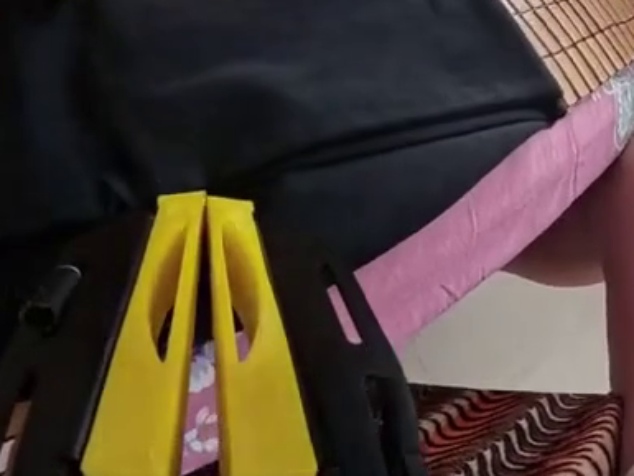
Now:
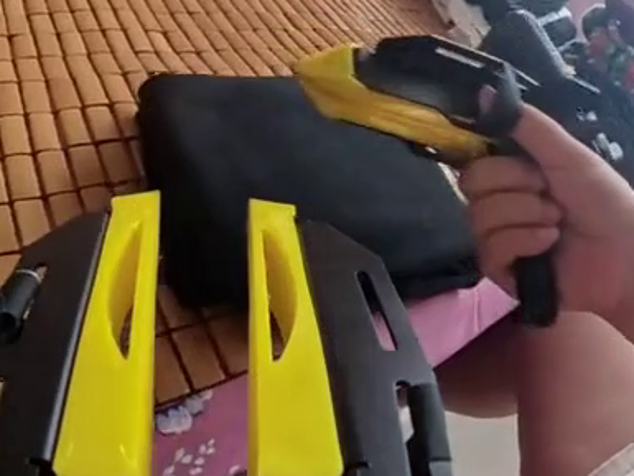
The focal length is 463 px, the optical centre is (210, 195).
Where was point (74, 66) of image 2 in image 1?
out of view
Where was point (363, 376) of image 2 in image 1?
on the gripper
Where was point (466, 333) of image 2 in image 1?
[560, 199]
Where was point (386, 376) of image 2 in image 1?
on the gripper
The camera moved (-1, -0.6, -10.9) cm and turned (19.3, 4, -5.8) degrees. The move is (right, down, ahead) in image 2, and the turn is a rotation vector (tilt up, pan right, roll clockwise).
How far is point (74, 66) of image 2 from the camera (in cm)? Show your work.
In image 1: out of view, so can't triangulate
Estimated depth ≈ 42.4 cm
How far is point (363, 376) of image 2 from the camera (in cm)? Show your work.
In image 1: it moves with the camera, so can't triangulate
Estimated depth ≈ 7.5 cm
